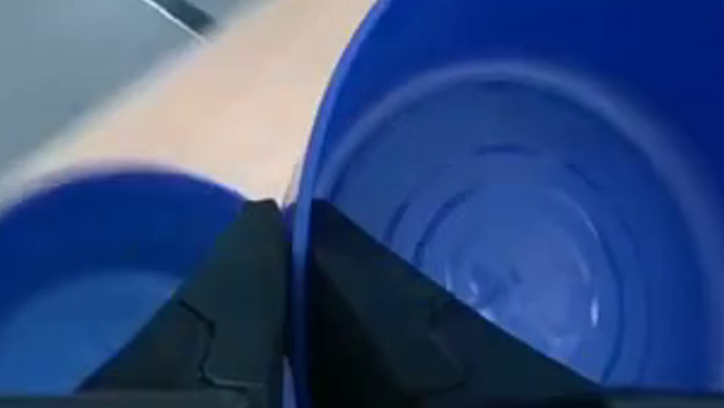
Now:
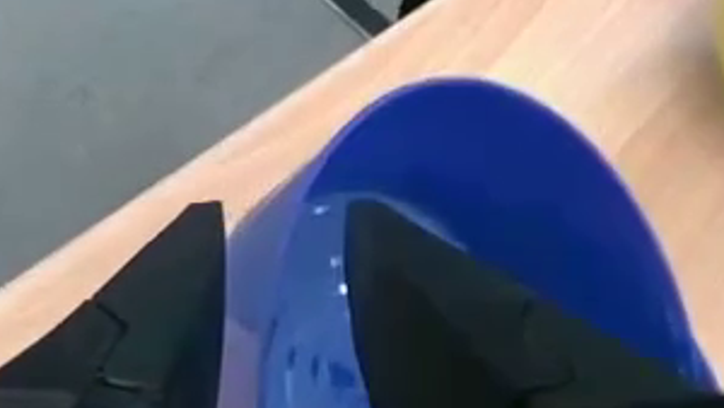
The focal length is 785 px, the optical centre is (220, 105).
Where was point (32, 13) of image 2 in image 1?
out of view
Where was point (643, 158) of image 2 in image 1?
hidden
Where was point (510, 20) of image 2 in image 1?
[266, 53]
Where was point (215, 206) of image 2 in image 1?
on the gripper
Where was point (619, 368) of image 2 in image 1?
on the gripper
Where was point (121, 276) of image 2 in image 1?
on the gripper
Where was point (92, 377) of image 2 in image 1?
on the gripper
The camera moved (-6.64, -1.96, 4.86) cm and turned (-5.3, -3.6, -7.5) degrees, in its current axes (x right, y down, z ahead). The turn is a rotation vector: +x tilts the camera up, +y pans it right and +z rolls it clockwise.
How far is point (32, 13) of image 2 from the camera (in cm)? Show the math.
Match in image 1: out of view, so can't triangulate
Estimated depth ≈ 159.1 cm
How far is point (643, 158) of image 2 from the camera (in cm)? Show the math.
Match in image 1: hidden, so can't triangulate
Estimated depth ≈ 28.1 cm
